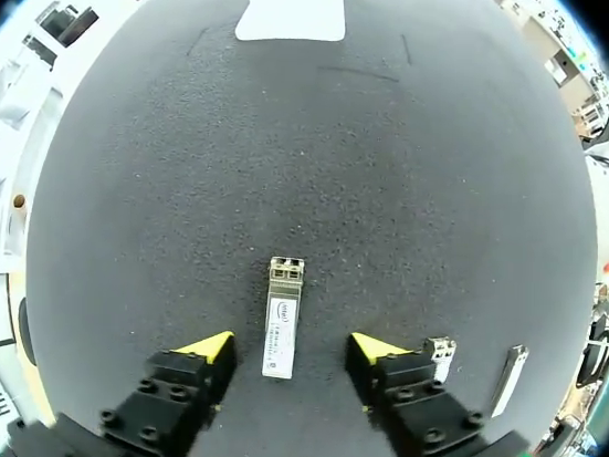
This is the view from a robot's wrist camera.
Q: How far back from the lens is the optical module at x=282, y=331, in centimeters? A rough figure will do.
A: About 10 centimetres
Q: What's the camera's distance to the table at x=258, y=143, in centimeters? A rough figure will do.
A: About 11 centimetres
